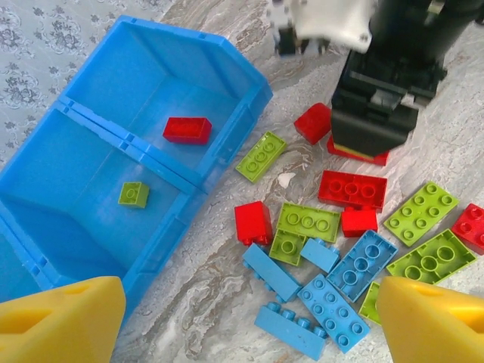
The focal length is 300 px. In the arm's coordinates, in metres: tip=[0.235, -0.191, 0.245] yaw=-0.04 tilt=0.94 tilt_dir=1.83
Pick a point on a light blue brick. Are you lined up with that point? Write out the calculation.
Light blue brick: at (320, 255)
Where the gripper would land if lowered straight down: (336, 310)
Error right in the image ≈ -0.007 m
Error up in the image ≈ 0.049 m
Image right, in the arm's axes = (cos(yaw), sin(yaw)) = (cos(-0.04), sin(-0.04)) = (0.999, -0.040)
Image up, in the arm's axes = (-sin(yaw), cos(yaw)) = (0.040, 0.999)
Move = error right × image right + error up × image up = -0.007 × (0.999, -0.040) + 0.049 × (0.040, 0.999) = (-0.005, 0.049) m
Goal = tip + move = (0.235, -0.191) + (-0.005, 0.049) = (0.230, -0.142) m
Length of the move = √((-0.005)² + 0.049²) = 0.049 m
Lined up (within 0.02 m)? 0.049 ≥ 0.02, so no
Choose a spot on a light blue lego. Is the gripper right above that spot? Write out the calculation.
Light blue lego: at (280, 324)
Where the gripper would land if lowered straight down: (336, 310)
Error right in the image ≈ -0.050 m
Error up in the image ≈ -0.012 m
Image right, in the arm's axes = (cos(yaw), sin(yaw)) = (cos(-0.04), sin(-0.04)) = (0.999, -0.040)
Image up, in the arm's axes = (-sin(yaw), cos(yaw)) = (0.040, 0.999)
Move = error right × image right + error up × image up = -0.050 × (0.999, -0.040) + (-0.012) × (0.040, 0.999) = (-0.050, -0.010) m
Goal = tip + move = (0.235, -0.191) + (-0.050, -0.010) = (0.185, -0.201) m
Length of the move = √((-0.050)² + (-0.010)²) = 0.051 m
Lined up (within 0.02 m)? 0.051 ≥ 0.02, so no
